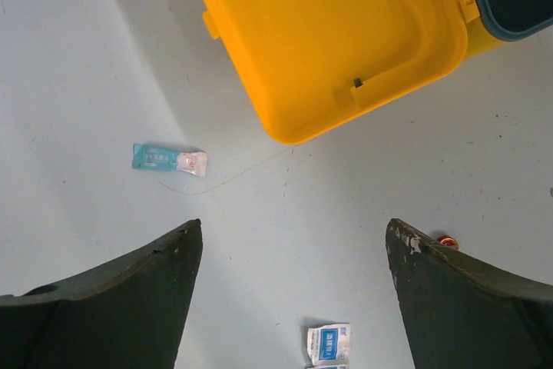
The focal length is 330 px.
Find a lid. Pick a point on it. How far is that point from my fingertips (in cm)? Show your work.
Where the fingertips would meet: at (292, 227), depth ≈ 14.9 cm
Lid: at (331, 57), depth ≈ 26.1 cm
Forward = object depth − fingertip depth = 26.1 − 14.9 = 11.2 cm
Right of the fingertips ≈ 3.0 cm
Down from the fingertips ≈ -12.0 cm
Distance = √(forward² + right² + down²) = √(11.2² + 3.0² + (-12.0)²) = 16.7 cm
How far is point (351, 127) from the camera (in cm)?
34.5
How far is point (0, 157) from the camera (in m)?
0.320
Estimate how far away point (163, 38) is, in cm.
32.1
